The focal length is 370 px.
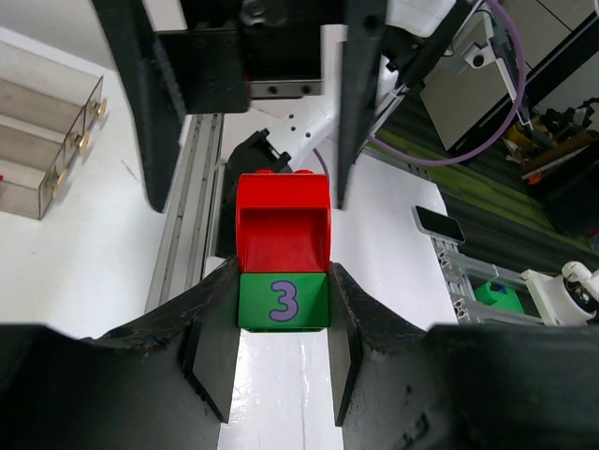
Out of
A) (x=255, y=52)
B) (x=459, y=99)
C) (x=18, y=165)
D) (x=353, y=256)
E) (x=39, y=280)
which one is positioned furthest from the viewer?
(x=459, y=99)

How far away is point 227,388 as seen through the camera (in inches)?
4.54

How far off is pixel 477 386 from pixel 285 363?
498mm

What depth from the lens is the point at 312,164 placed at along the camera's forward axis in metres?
0.779

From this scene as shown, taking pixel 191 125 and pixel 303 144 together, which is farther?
pixel 191 125

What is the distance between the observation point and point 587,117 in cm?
381.4

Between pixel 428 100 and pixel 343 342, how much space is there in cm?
435.7

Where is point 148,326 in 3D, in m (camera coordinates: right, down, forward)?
(-0.033, 0.021, 0.079)

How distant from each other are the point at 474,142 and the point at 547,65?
2.868ft

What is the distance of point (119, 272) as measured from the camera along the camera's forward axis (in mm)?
463

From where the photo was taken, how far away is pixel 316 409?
1.593ft

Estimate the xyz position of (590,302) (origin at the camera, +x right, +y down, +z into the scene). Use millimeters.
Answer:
(667, 169, 833)

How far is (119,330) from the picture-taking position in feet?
0.255

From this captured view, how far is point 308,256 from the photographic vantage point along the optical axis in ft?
0.447

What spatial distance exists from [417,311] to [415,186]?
0.396 meters

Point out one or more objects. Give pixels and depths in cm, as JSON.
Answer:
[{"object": "red brick", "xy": [281, 220], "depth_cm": 13.9}, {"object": "green brick", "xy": [283, 300], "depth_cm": 13.0}]

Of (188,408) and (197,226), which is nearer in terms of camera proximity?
(188,408)

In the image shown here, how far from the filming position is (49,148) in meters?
0.455
